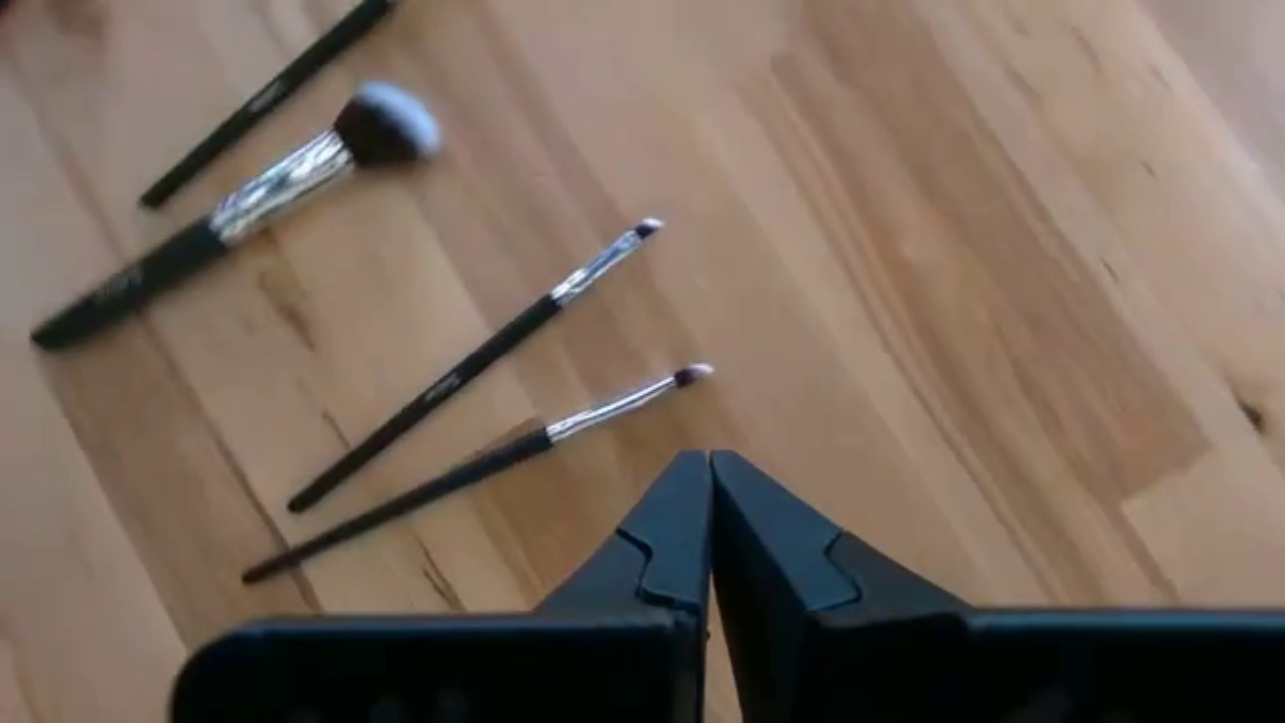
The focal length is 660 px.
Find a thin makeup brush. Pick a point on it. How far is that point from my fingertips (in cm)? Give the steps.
Where the fingertips would meet: at (716, 476), depth ≈ 10.9 cm
Thin makeup brush: at (533, 442), depth ≈ 19.6 cm
Forward = object depth - fingertip depth = 19.6 - 10.9 = 8.7 cm
Right of the fingertips ≈ -4.7 cm
Down from the fingertips ≈ 0.5 cm
Total distance = √(forward² + right² + down²) = √(8.7² + (-4.7)² + 0.5²) = 9.9 cm
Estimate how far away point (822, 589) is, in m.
0.062
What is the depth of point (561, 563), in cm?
19.5
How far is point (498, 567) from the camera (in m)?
0.196
